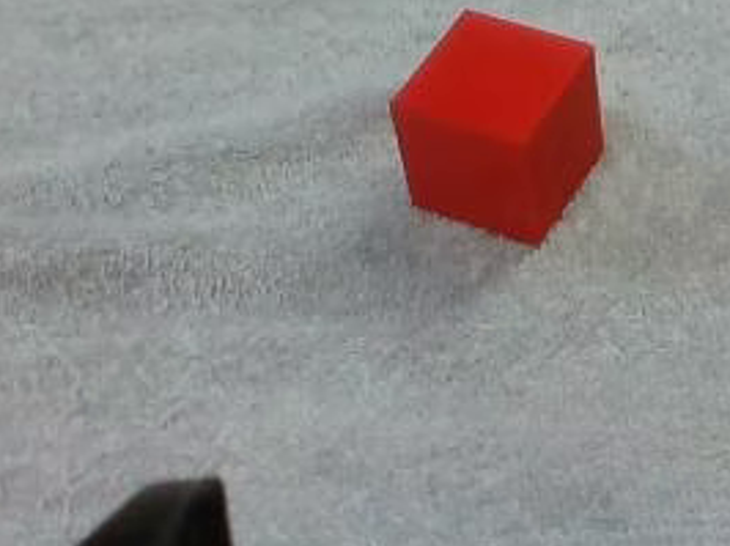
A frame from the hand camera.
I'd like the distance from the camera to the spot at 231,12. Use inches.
20.4 in
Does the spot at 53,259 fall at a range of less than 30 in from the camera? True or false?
true
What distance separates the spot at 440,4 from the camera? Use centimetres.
50.4 cm
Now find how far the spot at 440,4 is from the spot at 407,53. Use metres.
0.023 m
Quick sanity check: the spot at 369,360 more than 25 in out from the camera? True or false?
false
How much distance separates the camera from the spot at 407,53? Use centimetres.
49.2 cm
